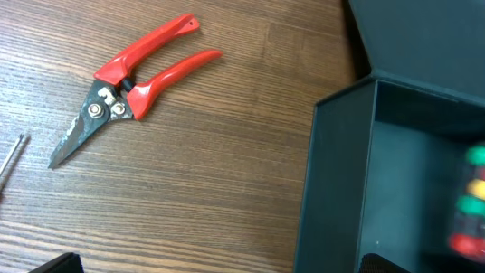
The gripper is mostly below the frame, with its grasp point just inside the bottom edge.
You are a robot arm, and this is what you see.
the box at pixel <398, 126> offset from gripper (L/R) ... 18.3 centimetres to the right
finger alignment to the pliers at pixel <118, 99> ... 8.5 centimetres to the left, 1.3 centimetres up
the box at pixel <398, 126> distance along gripper axis ... 21.9 centimetres
